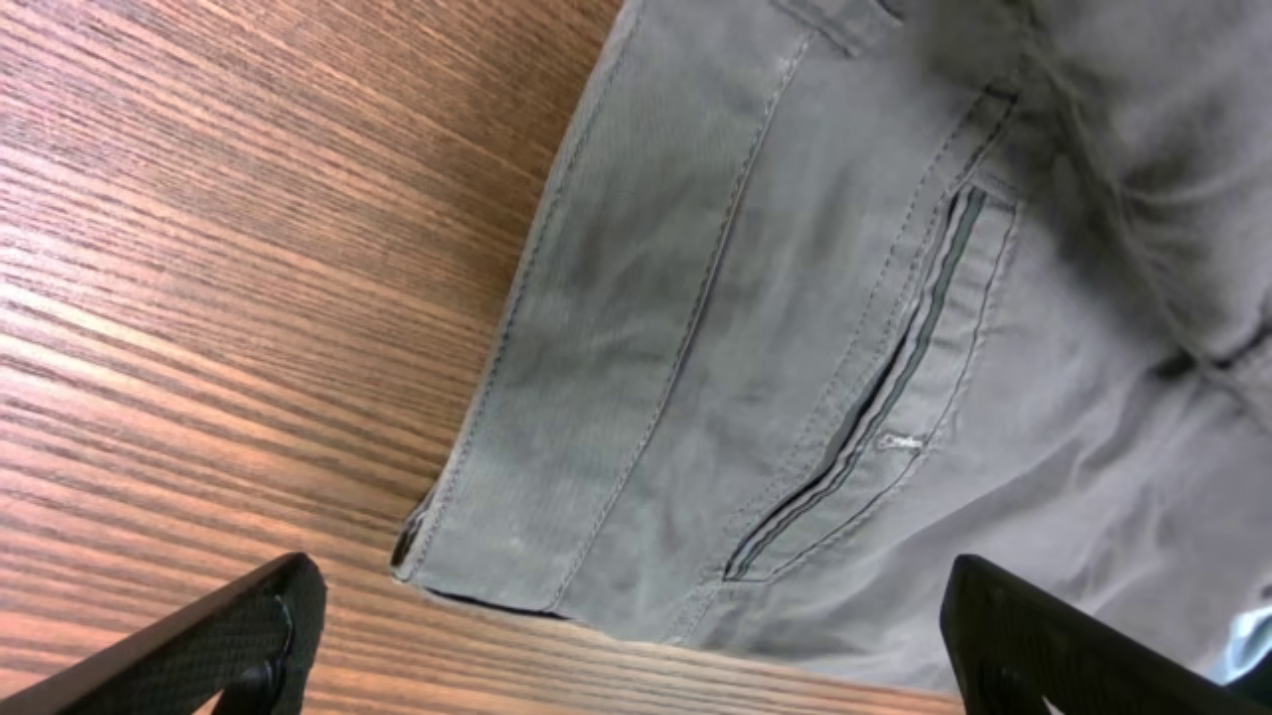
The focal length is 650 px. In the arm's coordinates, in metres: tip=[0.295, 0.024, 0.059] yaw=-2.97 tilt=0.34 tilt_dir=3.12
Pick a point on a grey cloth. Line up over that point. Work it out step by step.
Grey cloth: at (881, 348)
Going straight down, the gripper lands at: (533, 353)
Error right in the image ≈ 0.098 m
Error up in the image ≈ -0.012 m
Image right, in the arm's axes = (cos(yaw), sin(yaw)) = (cos(-2.97), sin(-2.97)) = (-0.985, -0.171)
Image up, in the arm's axes = (-sin(yaw), cos(yaw)) = (0.171, -0.985)
Move = error right × image right + error up × image up = 0.098 × (-0.985, -0.171) + (-0.012) × (0.171, -0.985) = (-0.099, -0.005) m
New position = tip + move = (0.295, 0.024) + (-0.099, -0.005) = (0.196, 0.019) m
Length of the move = √((-0.099)² + (-0.005)²) = 0.099 m
Lined up before the move (within 0.02 m)? 0.099 ≥ 0.02, so no
